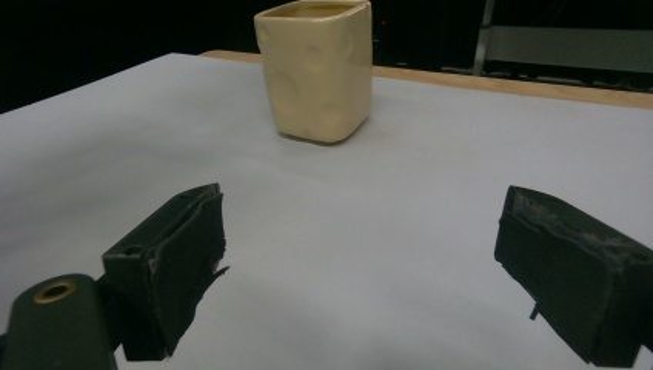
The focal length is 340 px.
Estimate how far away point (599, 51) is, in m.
1.320
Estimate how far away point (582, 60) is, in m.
1.367
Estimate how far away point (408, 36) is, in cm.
164.7
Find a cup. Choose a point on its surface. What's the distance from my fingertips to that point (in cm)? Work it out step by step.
Where the fingertips would meet: pixel (352, 204), depth: about 11.2 cm
Cup: pixel (318, 68), depth: about 26.5 cm
Ahead = object depth - fingertip depth = 26.5 - 11.2 = 15.3 cm
Right of the fingertips: about -1.5 cm
Down from the fingertips: about -9.8 cm
Straight-line distance = sqrt(ahead^2 + right^2 + down^2) = sqrt(15.3^2 + (-1.5)^2 + (-9.8)^2) = 18.2 cm
